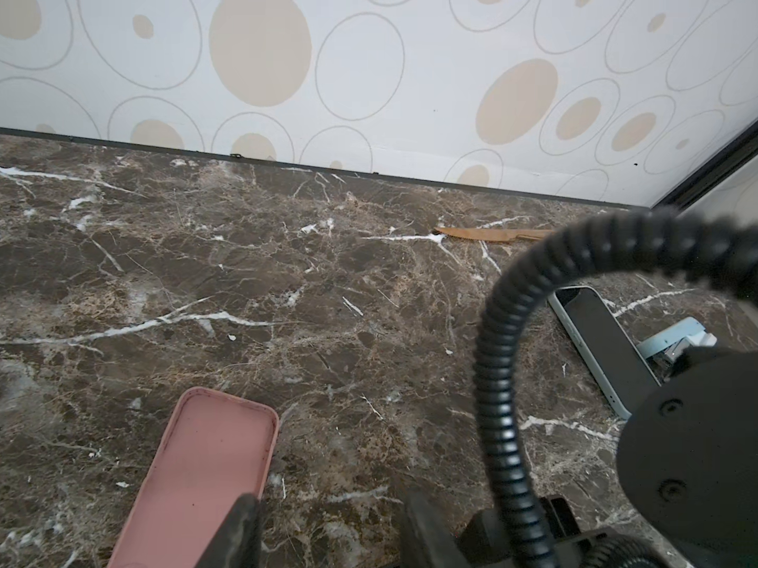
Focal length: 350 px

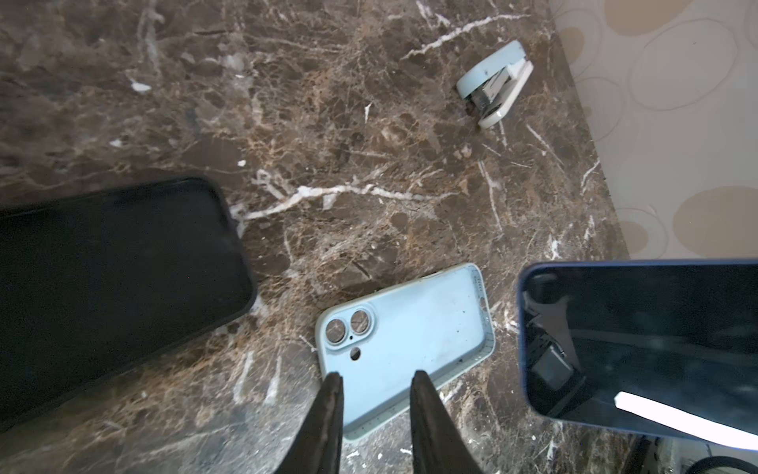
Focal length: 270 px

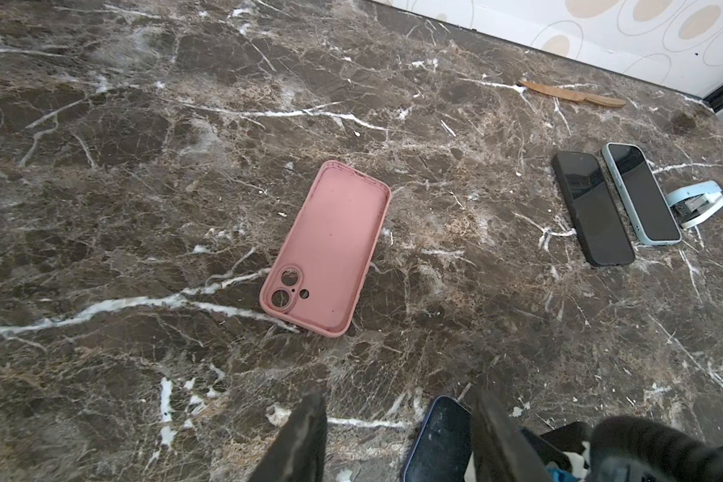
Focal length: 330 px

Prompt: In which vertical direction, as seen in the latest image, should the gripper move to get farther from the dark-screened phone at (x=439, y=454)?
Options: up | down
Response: up

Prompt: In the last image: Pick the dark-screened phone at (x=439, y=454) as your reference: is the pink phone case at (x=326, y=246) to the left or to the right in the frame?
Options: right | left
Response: left

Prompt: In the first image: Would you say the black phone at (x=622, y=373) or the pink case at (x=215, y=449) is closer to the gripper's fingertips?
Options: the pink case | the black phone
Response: the pink case

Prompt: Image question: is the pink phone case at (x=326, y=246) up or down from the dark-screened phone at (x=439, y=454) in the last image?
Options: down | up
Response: up

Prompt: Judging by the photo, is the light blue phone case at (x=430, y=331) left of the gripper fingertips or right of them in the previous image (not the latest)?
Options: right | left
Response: right

